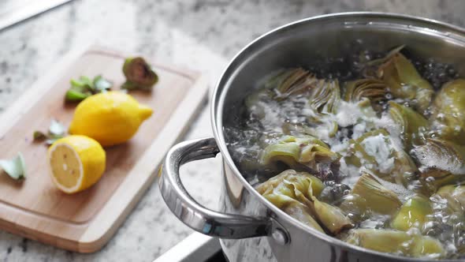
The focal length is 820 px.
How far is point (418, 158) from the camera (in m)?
0.69
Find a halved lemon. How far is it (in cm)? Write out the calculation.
Pixel: (76, 162)
Edges: (53, 181), (99, 144)
Apparent span = √((99 - 53)² + (181 - 144)²) = 59 px
Physical span ≈ 5.9 cm
Distance from the camera = focal length · physical span / apparent span = 820 · 5.9 / 59 = 82.0 cm
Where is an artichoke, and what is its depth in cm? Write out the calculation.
Pixel: (396, 242)
Edges: (347, 235), (444, 249)
Apparent span = √((444 - 347)² + (249 - 235)²) = 98 px
Physical span ≈ 7.3 cm
Distance from the camera = focal length · physical span / apparent span = 820 · 7.3 / 98 = 61.1 cm
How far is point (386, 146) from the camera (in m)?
0.69
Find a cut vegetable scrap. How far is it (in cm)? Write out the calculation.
Pixel: (87, 87)
Edges: (65, 95), (110, 81)
Apparent span = √((110 - 65)² + (95 - 81)²) = 47 px
Physical span ≈ 5.4 cm
Distance from the camera = focal length · physical span / apparent span = 820 · 5.4 / 47 = 94.2 cm
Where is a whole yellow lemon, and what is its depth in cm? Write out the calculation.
Pixel: (109, 117)
Edges: (71, 122), (152, 112)
Apparent span = √((152 - 71)² + (122 - 112)²) = 82 px
Physical span ≈ 8.5 cm
Distance from the camera = focal length · physical span / apparent span = 820 · 8.5 / 82 = 85.0 cm
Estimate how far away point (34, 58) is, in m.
1.00
